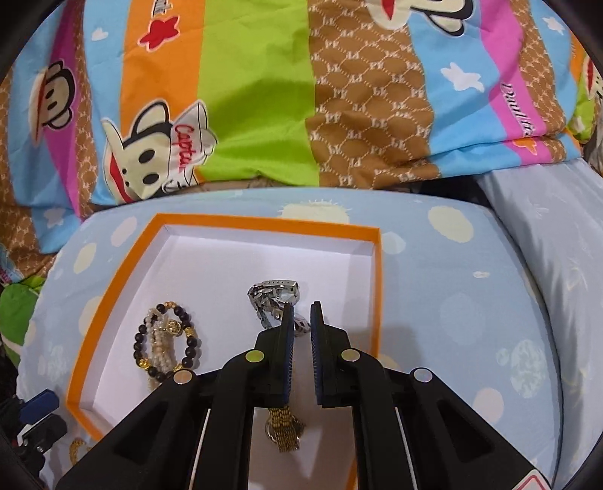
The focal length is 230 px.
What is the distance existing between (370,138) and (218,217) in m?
0.182

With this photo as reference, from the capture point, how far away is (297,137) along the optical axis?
0.239 m

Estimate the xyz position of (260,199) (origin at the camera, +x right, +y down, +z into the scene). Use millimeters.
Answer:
(-45, -57, 238)

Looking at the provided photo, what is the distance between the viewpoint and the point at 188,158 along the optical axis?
0.920 feet

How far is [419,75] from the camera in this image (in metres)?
0.198

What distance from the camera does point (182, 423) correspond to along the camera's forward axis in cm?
4.7

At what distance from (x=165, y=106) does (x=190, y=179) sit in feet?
0.383

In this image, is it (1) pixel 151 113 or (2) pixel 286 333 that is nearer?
(2) pixel 286 333

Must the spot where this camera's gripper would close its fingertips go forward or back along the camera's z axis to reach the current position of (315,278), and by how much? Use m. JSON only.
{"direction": "forward", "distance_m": 0.044}

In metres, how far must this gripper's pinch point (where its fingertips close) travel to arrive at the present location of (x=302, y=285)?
0.043

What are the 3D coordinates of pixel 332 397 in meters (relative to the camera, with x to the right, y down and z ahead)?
(0.010, 0.046, 0.064)

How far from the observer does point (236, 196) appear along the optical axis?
246 millimetres

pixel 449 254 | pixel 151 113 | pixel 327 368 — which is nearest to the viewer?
pixel 327 368

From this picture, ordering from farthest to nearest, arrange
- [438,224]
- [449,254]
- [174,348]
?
[438,224] > [449,254] > [174,348]

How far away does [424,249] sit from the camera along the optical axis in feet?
0.593

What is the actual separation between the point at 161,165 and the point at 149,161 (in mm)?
21

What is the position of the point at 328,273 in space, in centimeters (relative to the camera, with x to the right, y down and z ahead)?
(2.0, 1.5, 17.6)

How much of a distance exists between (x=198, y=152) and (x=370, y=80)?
244 mm

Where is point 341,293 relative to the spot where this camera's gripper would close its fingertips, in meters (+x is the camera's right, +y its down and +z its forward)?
(0.027, -0.008, 0.035)

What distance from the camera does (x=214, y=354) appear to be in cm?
14.2

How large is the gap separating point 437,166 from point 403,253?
0.126 meters

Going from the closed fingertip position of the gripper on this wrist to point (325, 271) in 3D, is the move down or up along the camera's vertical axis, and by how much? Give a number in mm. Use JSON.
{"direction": "up", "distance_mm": 23}

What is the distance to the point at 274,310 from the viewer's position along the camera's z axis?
0.152 meters

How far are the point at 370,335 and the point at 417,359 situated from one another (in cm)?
3.7

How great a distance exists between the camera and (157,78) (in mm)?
205

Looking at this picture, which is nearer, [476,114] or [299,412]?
[299,412]

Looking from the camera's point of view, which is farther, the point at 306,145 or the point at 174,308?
the point at 306,145
